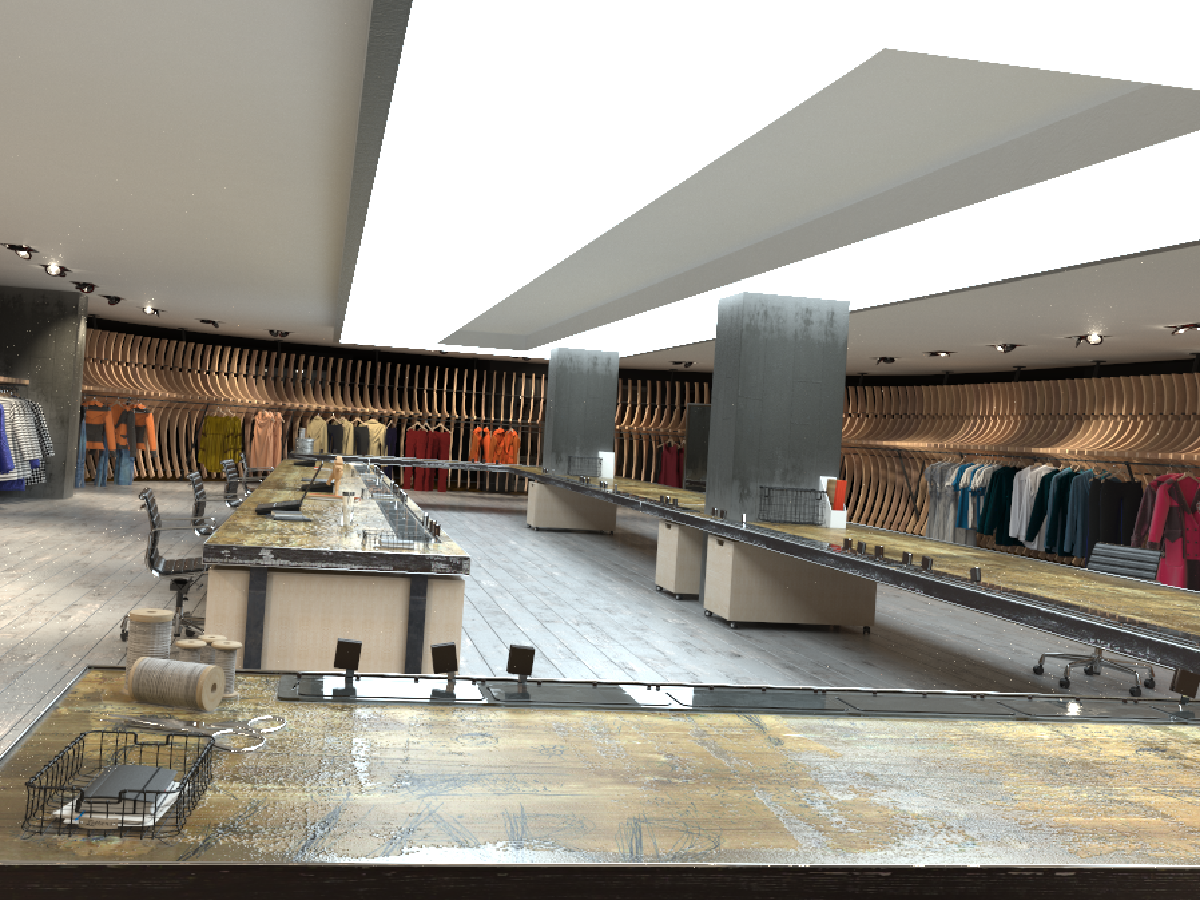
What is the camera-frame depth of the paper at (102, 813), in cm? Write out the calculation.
Edge pixels: (52, 814), (163, 814)
Physical size parallel to the image plane: about 16.1 cm
Size in the image = 163 - 52 = 111 px
Focal length: about 1180 px
Depth = focal length * physical size / size in the image = 1180 * 16.1 / 111 = 171.2 cm
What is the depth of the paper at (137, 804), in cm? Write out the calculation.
Edge pixels: (81, 799), (180, 799)
Physical size parallel to the image plane: about 14.4 cm
Size in the image = 180 - 81 = 99 px
Depth = focal length * physical size / size in the image = 1180 * 14.4 / 99 = 171.6 cm
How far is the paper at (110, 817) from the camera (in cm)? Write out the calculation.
Edge pixels: (71, 815), (163, 815)
Physical size parallel to the image plane: about 13.3 cm
Size in the image = 163 - 71 = 92 px
Depth = focal length * physical size / size in the image = 1180 * 13.3 / 92 = 170.6 cm
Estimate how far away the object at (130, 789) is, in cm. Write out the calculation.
Edge pixels: (27, 781), (207, 788)
Physical size parallel to the image plane: about 26.2 cm
Size in the image = sqrt((207 - 27)^2 + (788 - 781)^2) = 180 px
Depth = focal length * physical size / size in the image = 1180 * 26.2 / 180 = 171.8 cm
